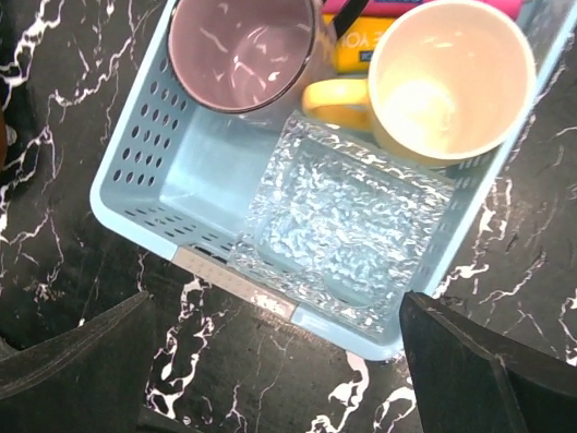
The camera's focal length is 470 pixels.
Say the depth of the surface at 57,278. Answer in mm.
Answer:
382 millimeters
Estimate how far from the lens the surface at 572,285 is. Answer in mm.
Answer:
332 millimeters
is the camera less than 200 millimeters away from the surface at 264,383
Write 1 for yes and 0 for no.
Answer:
0
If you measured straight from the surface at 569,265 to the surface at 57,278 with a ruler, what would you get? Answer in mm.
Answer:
392 millimeters
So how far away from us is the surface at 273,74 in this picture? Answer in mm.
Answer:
346 millimeters
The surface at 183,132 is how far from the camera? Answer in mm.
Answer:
362 millimeters
